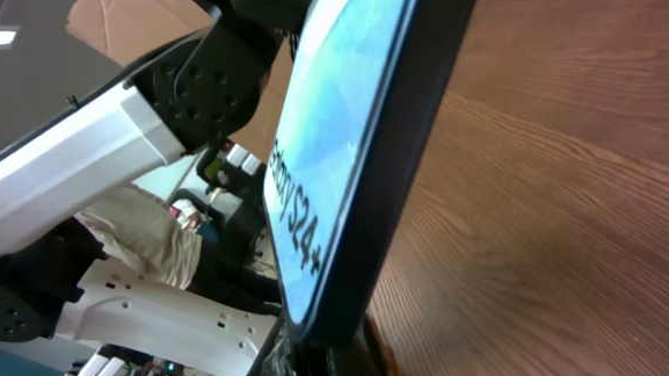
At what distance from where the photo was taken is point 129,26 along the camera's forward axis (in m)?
0.737

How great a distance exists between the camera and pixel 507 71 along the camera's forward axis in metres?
0.638

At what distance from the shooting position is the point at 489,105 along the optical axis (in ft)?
2.063

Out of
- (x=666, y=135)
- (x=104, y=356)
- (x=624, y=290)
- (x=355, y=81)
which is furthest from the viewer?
(x=104, y=356)

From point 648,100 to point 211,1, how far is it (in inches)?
17.39

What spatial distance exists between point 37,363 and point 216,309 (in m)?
4.815

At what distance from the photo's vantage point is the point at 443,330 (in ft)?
1.467

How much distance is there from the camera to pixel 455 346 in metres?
0.423

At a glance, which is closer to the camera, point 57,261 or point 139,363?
point 57,261

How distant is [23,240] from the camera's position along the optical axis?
273 millimetres

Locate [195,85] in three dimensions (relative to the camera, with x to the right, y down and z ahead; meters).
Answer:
(-0.082, -0.060, 0.218)

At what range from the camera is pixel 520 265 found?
414 millimetres

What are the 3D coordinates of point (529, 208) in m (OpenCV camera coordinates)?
(0.229, 0.024, 0.446)

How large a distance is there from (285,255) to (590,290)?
0.370 m

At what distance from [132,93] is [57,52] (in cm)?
401.4

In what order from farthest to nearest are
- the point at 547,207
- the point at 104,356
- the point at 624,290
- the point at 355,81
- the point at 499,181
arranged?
the point at 104,356, the point at 499,181, the point at 547,207, the point at 624,290, the point at 355,81

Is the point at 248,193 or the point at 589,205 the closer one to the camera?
the point at 589,205

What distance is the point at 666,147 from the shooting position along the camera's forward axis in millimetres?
356

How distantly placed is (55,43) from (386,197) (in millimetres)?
4248

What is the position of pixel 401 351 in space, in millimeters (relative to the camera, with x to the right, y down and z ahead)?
(86, 210, 484)

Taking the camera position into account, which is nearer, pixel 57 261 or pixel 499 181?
pixel 57 261

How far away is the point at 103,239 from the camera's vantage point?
351mm

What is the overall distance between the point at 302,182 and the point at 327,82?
1.8cm
